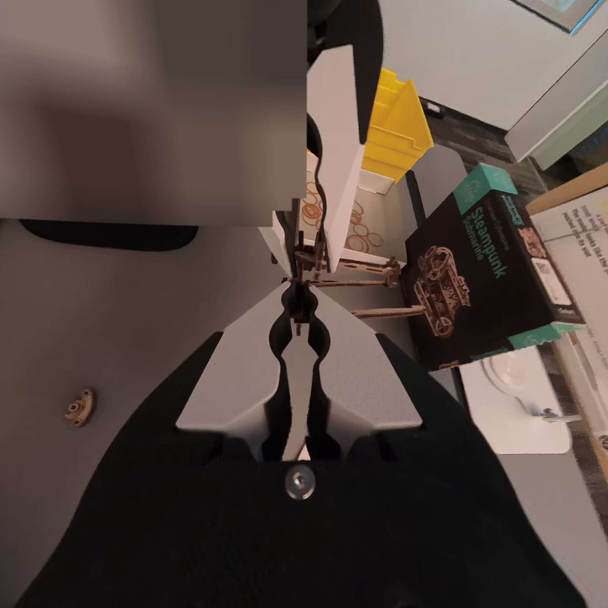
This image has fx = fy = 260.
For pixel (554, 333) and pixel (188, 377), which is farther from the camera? pixel (554, 333)
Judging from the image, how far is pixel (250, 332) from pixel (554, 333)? 24.5 cm
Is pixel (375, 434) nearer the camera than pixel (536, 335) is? yes
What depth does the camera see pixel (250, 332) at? 9.5 cm
